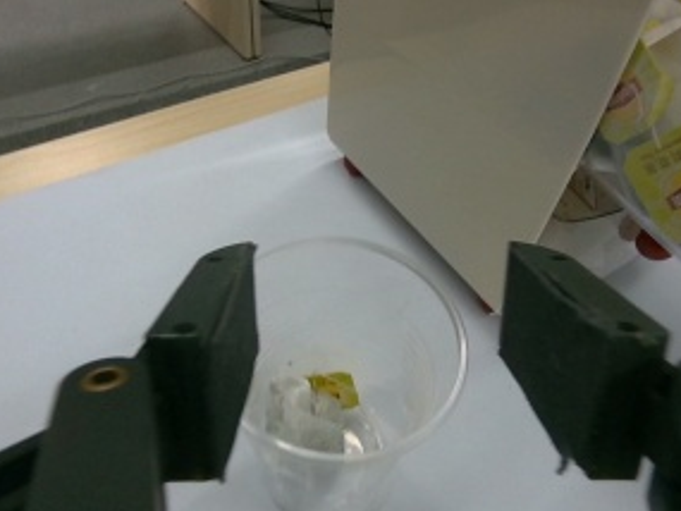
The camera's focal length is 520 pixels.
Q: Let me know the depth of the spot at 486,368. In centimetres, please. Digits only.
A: 24.5
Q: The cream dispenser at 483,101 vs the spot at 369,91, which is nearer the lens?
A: cream dispenser at 483,101
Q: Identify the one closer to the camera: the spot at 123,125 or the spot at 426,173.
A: spot at 426,173
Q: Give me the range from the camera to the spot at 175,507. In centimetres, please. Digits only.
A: 19.6
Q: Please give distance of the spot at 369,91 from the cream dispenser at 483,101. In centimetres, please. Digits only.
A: 8.0
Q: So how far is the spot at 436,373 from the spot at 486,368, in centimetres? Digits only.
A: 9.7
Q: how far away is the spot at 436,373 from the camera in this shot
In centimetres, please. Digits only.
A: 15.8
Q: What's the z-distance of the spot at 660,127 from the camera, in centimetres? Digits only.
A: 15.1
